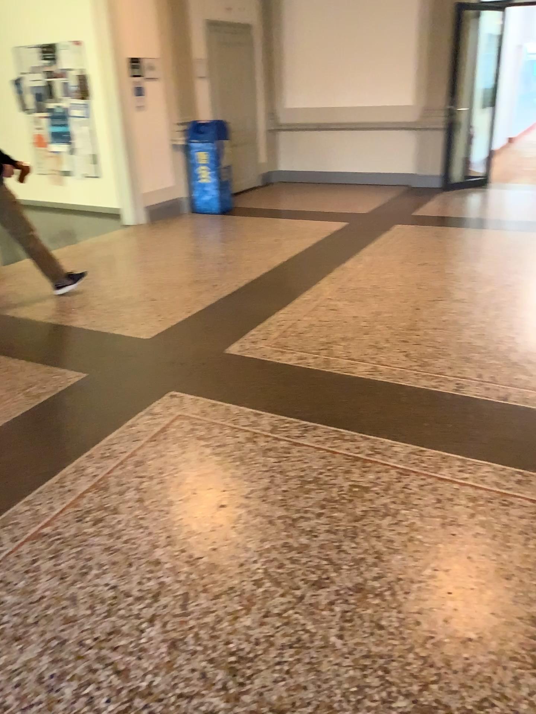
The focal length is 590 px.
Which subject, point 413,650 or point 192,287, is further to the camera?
point 192,287

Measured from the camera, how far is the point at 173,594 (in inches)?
73.5

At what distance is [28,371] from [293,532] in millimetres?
2075

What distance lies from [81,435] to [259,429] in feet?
2.71

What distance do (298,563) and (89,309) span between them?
295 centimetres

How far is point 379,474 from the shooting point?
239 centimetres

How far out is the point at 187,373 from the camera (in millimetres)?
3283

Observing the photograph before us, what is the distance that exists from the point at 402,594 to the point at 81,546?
3.59ft

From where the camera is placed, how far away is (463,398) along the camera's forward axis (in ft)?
9.55

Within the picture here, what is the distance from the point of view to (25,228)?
4.50 m

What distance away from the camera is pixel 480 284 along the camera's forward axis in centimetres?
453

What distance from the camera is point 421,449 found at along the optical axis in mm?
2541

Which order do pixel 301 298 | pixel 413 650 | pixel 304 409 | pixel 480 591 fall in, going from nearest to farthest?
pixel 413 650 < pixel 480 591 < pixel 304 409 < pixel 301 298

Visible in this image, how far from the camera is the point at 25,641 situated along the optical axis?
173 centimetres

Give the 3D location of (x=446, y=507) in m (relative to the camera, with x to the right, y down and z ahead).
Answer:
(0.66, 0.58, 2.19)

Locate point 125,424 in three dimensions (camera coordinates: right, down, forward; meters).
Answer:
(-0.67, 0.35, 2.82)

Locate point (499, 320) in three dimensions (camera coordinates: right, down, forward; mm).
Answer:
(1505, -184, 3836)

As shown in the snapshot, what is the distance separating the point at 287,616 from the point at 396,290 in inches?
123

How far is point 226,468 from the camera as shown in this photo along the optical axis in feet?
8.09

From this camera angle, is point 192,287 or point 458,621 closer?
point 458,621

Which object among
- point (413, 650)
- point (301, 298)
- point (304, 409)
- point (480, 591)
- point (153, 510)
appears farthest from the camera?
point (301, 298)

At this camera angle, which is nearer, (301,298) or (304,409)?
(304,409)

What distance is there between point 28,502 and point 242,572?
3.06 ft
